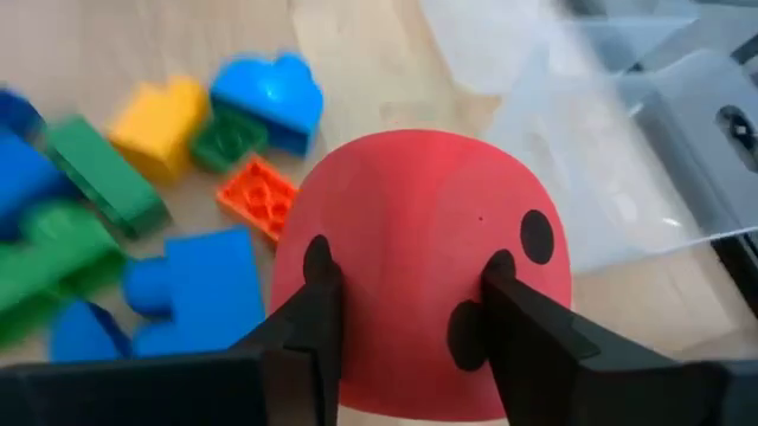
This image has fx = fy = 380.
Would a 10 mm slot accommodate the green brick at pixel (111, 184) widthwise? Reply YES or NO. NO
